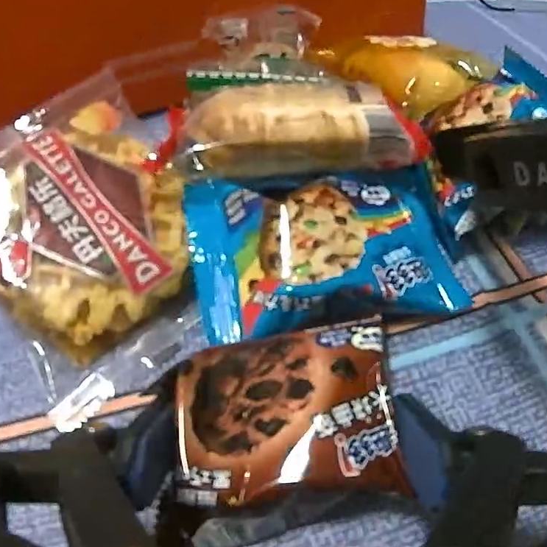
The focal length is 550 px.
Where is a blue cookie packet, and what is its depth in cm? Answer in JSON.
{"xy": [288, 255], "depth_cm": 18.0}
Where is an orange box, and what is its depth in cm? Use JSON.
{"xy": [38, 12], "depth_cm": 23.1}
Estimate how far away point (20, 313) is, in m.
0.18
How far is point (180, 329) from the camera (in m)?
0.19
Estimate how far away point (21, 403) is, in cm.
17.3
